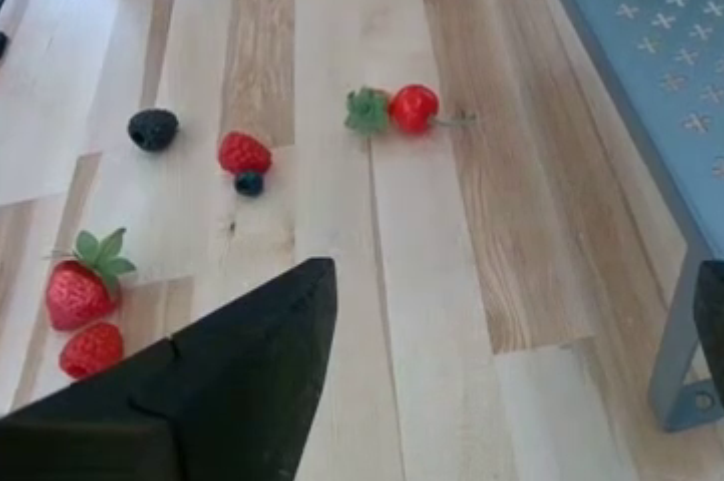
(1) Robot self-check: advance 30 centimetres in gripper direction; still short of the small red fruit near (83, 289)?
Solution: no
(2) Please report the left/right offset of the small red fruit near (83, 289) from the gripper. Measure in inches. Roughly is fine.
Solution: 7 to the left
